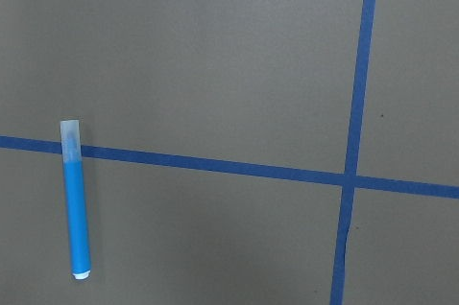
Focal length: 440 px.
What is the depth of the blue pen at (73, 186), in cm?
36.8
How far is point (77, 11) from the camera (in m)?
0.384
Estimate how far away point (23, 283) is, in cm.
38.3
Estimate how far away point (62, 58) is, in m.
0.384
